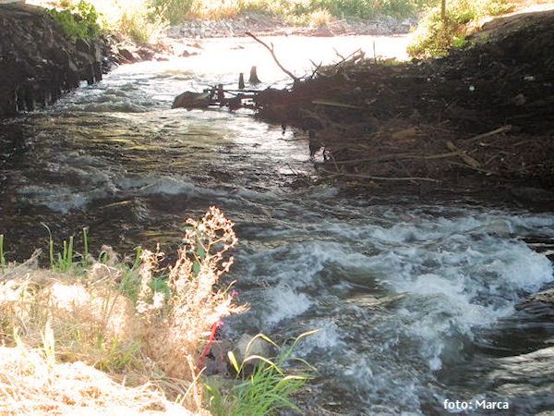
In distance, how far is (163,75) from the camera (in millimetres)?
18859

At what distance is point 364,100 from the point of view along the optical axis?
30.3 ft

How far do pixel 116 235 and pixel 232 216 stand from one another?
1.42 metres

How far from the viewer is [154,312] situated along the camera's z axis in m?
3.42

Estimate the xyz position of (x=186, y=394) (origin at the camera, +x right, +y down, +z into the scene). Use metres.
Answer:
(-0.42, 0.87, 2.60)

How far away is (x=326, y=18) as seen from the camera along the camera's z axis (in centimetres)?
3991

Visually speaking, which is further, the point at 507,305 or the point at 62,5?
the point at 62,5

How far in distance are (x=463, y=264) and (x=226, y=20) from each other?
35599 mm

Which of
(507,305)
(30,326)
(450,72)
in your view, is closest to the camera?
(30,326)

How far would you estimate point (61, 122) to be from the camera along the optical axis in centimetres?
1145

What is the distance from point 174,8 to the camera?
36.5 metres

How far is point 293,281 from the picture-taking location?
5.18 meters

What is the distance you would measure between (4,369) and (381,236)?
4509 mm

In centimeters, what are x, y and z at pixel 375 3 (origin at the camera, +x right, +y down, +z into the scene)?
(807, -1679, 4578)

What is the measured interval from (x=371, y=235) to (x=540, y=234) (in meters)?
1.86

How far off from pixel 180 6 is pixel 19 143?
29908mm

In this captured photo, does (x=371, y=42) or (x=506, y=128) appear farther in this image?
(x=371, y=42)

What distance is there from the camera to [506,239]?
6.04 m

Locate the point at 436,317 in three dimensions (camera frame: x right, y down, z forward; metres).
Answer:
(1.27, 0.87, 4.45)

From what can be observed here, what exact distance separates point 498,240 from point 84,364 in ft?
15.6

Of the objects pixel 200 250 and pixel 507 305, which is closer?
pixel 200 250

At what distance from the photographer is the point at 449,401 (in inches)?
138

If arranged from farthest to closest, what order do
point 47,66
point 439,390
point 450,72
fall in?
point 47,66, point 450,72, point 439,390
